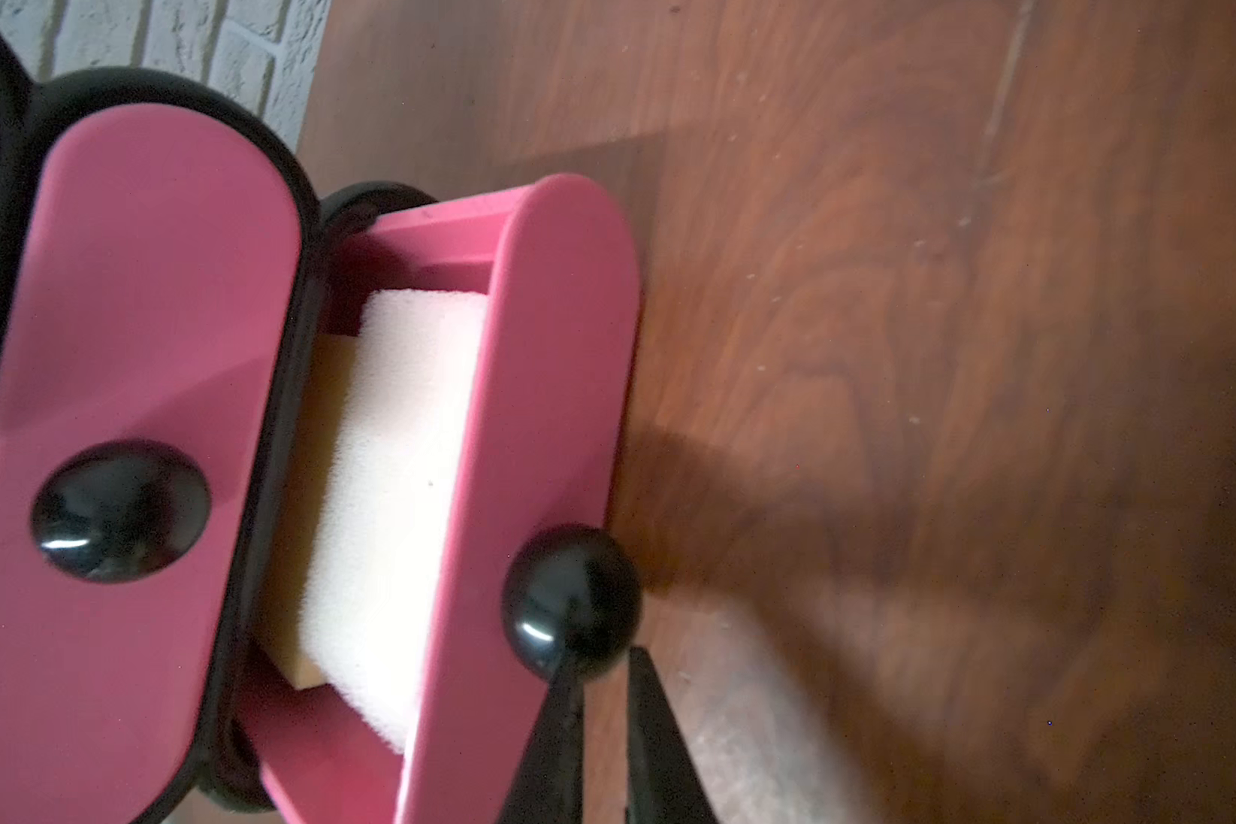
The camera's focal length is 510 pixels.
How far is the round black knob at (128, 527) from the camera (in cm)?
10.6
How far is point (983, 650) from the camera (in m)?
0.08
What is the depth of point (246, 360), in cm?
13.5
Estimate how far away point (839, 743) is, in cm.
9.2
